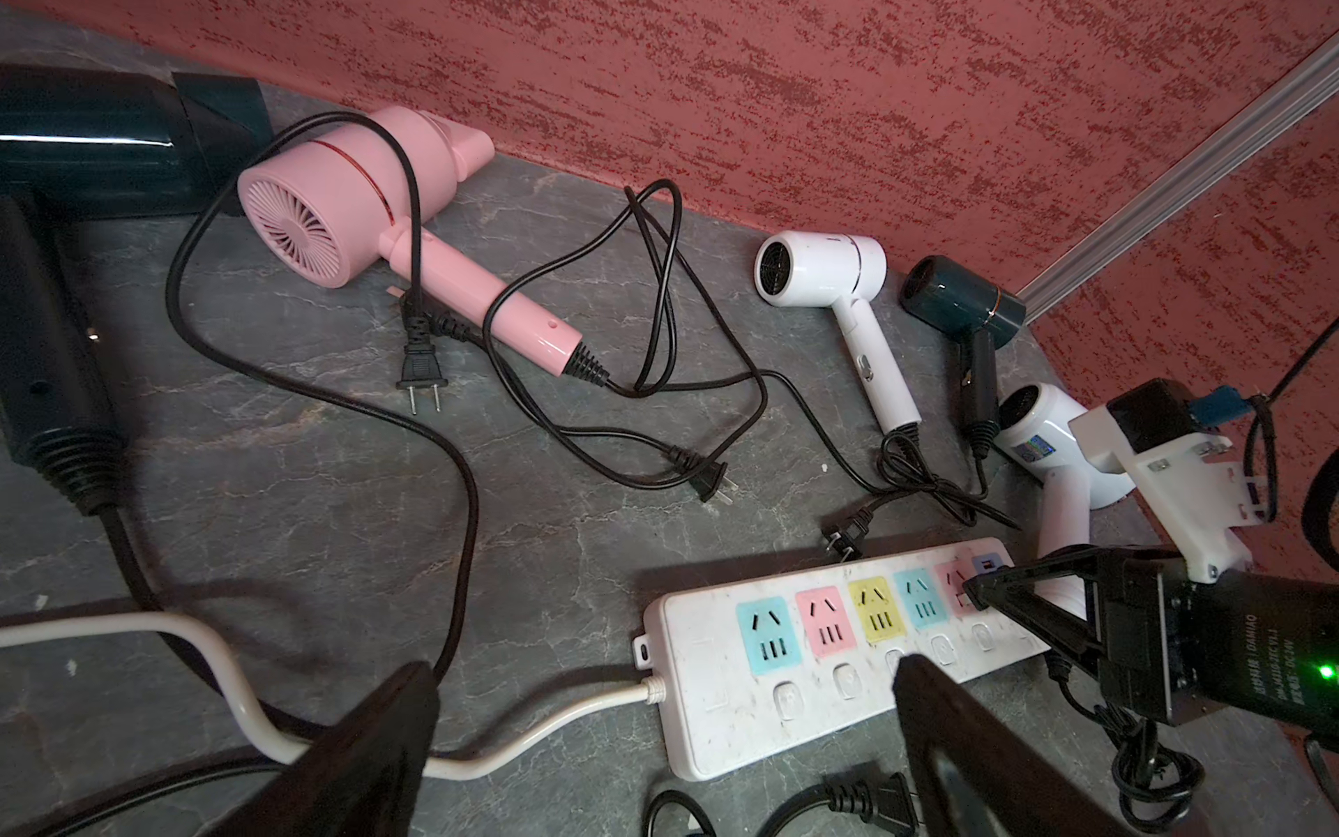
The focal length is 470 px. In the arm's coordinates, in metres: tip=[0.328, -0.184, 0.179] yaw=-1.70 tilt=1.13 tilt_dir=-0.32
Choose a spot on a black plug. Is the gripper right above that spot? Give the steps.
Black plug: pixel (844, 536)
Spot straight below the gripper: (538, 734)
Error right in the image ≈ 0.199 m
Error up in the image ≈ 0.117 m
Image right, in the arm's axes = (cos(yaw), sin(yaw)) = (cos(-1.70), sin(-1.70)) = (-0.129, -0.992)
Image up, in the arm's axes = (-sin(yaw), cos(yaw)) = (0.992, -0.129)
Move = error right · image right + error up · image up = 0.199 · (-0.129, -0.992) + 0.117 · (0.992, -0.129) = (0.090, -0.213) m
New position = tip + move = (0.328, -0.184) + (0.090, -0.213) = (0.418, -0.397) m
Length of the move = √(0.090² + (-0.213)²) = 0.231 m
Lined up (within 0.02 m)? 0.231 ≥ 0.02, so no
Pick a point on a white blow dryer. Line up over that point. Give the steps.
White blow dryer: pixel (811, 268)
Spot straight below the gripper: (538, 734)
Error right in the image ≈ 0.186 m
Error up in the image ≈ 0.337 m
Image right, in the arm's axes = (cos(yaw), sin(yaw)) = (cos(-1.70), sin(-1.70)) = (-0.129, -0.992)
Image up, in the arm's axes = (-sin(yaw), cos(yaw)) = (0.992, -0.129)
Move = error right · image right + error up · image up = 0.186 · (-0.129, -0.992) + 0.337 · (0.992, -0.129) = (0.310, -0.228) m
New position = tip + move = (0.328, -0.184) + (0.310, -0.228) = (0.638, -0.412) m
Length of the move = √(0.310² + (-0.228)²) = 0.385 m
Lined up before moving (within 0.02 m)? 0.385 ≥ 0.02, so no
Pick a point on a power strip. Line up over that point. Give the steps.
Power strip: pixel (774, 655)
Spot straight below the gripper: (538, 734)
Error right in the image ≈ 0.119 m
Error up in the image ≈ 0.036 m
Image right, in the arm's axes = (cos(yaw), sin(yaw)) = (cos(-1.70), sin(-1.70)) = (-0.129, -0.992)
Image up, in the arm's axes = (-sin(yaw), cos(yaw)) = (0.992, -0.129)
Move = error right · image right + error up · image up = 0.119 · (-0.129, -0.992) + 0.036 · (0.992, -0.129) = (0.020, -0.123) m
New position = tip + move = (0.328, -0.184) + (0.020, -0.123) = (0.348, -0.307) m
Length of the move = √(0.020² + (-0.123)²) = 0.125 m
Lined up before moving (within 0.02 m)? 0.125 ≥ 0.02, so no
